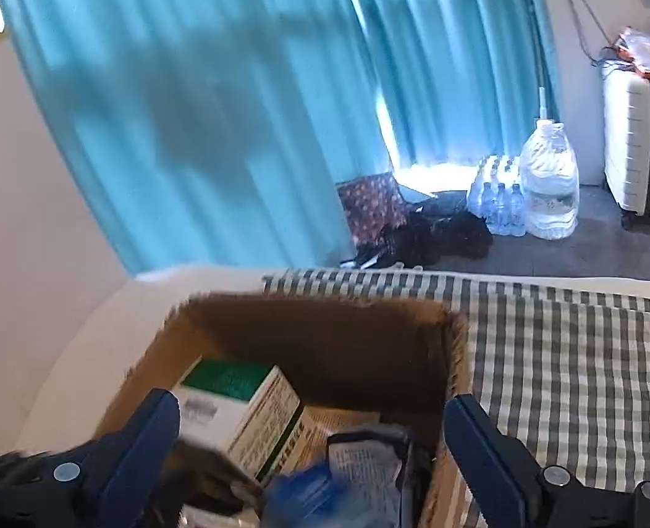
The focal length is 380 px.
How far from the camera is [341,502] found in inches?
7.91

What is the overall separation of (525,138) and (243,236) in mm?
1519

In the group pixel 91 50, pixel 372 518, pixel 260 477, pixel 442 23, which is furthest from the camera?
pixel 442 23

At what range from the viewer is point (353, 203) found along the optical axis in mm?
1570

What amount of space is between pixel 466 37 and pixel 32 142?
1.786 metres

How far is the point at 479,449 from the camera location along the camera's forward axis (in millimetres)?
84

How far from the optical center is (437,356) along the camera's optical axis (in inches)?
8.83

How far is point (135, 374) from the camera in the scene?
0.780 ft

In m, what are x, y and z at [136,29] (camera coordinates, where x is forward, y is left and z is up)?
(0.651, 0.410, 0.532)

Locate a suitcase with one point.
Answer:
[641,148]

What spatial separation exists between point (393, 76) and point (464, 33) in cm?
44.3

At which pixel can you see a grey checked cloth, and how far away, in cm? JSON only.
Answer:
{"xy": [622, 370], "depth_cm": 25.1}

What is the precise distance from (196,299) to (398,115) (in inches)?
73.08

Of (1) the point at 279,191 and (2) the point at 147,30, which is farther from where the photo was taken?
(1) the point at 279,191

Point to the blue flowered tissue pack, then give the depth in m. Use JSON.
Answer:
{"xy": [332, 501], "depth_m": 0.202}

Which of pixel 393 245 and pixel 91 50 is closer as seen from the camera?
pixel 91 50

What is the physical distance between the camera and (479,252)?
1.386m

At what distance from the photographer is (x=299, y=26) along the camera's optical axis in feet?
4.239

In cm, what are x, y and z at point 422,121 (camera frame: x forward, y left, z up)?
(187.1, -51.8, 75.5)

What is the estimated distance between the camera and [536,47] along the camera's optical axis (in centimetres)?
136.0
